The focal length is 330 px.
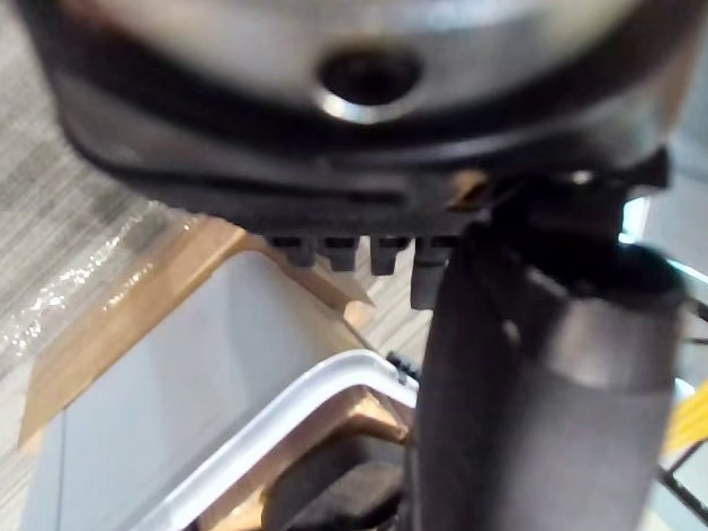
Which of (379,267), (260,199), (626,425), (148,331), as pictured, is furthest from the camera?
(148,331)

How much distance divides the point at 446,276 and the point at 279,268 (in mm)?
365

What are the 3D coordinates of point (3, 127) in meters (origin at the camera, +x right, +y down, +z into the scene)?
(-0.509, -0.200, 0.503)

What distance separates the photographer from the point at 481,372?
49mm

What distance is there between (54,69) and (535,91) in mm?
66

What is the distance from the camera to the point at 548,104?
0.05 m

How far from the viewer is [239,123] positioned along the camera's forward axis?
0.169 ft

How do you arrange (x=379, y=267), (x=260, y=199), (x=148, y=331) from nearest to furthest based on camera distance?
(x=260, y=199) → (x=379, y=267) → (x=148, y=331)

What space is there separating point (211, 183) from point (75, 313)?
78.8cm

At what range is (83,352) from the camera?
0.59 metres

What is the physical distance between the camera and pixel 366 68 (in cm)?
4.7

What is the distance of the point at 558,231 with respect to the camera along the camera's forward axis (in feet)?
0.16

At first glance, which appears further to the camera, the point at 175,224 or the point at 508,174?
the point at 175,224

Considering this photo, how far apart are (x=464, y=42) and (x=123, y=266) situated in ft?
2.33

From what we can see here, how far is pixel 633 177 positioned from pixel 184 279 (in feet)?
1.78

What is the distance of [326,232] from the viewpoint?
7.9 centimetres

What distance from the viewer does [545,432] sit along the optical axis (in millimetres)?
43

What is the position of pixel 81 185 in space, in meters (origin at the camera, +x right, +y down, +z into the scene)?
(-0.461, -0.135, 0.591)

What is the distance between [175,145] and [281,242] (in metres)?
0.07

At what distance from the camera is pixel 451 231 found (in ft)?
0.24

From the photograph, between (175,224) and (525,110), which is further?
(175,224)

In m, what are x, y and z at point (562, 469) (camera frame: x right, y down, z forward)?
(0.028, 0.028, 0.043)

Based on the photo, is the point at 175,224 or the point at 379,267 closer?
the point at 379,267
